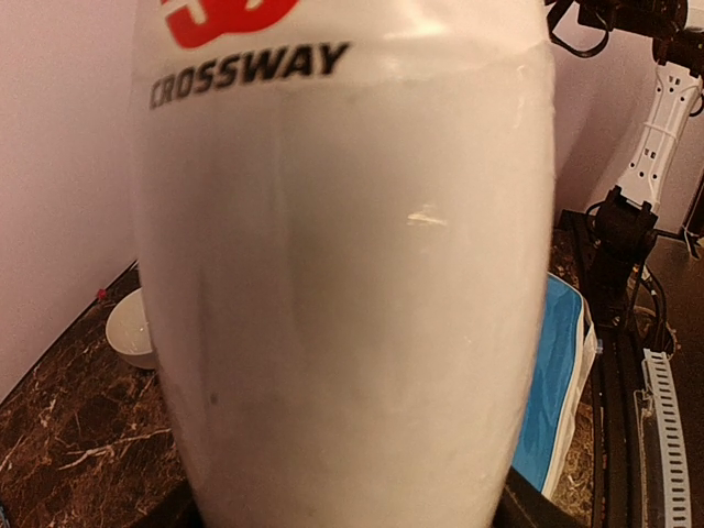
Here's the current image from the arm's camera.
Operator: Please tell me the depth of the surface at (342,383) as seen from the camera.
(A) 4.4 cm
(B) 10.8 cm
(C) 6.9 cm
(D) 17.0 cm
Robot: A
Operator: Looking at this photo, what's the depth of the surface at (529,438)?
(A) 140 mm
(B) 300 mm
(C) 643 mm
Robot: B
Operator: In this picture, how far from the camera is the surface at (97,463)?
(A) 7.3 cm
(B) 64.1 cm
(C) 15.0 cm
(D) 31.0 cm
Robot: D
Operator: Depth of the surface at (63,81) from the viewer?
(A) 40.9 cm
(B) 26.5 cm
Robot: A
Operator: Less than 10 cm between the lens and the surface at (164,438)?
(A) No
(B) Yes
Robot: A
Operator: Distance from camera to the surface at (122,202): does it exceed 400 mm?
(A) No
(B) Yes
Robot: B
